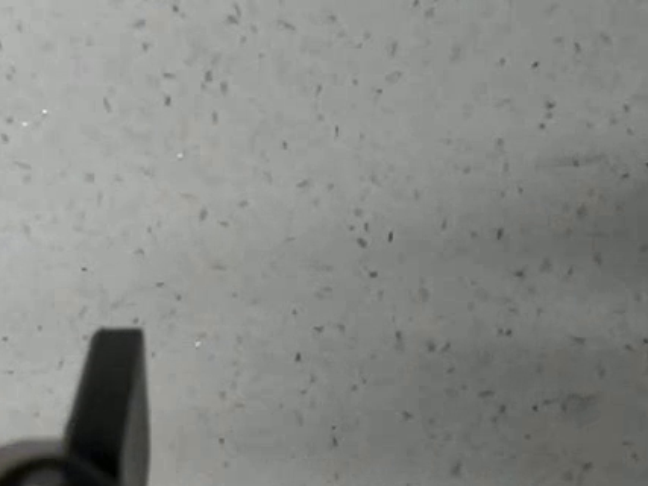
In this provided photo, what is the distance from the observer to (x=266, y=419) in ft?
1.058

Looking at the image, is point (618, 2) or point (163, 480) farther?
point (163, 480)

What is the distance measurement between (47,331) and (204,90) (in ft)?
0.281

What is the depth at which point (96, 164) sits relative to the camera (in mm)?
307

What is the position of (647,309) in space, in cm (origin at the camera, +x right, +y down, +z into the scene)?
(8.6, 1.8, 30.6)

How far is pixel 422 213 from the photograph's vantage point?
11.95 inches

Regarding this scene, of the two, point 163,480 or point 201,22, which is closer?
point 201,22

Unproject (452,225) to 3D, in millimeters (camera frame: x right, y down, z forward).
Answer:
(34, -5, 304)

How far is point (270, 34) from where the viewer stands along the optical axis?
29.4cm

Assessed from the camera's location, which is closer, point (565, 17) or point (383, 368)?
point (565, 17)

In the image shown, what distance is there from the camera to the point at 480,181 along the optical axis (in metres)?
0.300

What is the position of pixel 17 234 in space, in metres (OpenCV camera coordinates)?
(-0.088, -0.002, 0.314)

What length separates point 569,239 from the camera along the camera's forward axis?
0.302 m

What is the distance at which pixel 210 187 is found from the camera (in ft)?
1.004

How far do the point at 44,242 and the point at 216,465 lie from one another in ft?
0.272

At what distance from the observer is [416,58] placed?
0.293m

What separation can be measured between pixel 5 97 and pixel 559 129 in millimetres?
150

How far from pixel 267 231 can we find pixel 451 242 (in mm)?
50

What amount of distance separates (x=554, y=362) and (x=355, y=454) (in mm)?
62

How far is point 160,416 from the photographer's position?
32.4 cm

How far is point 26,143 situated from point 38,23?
3.4 cm
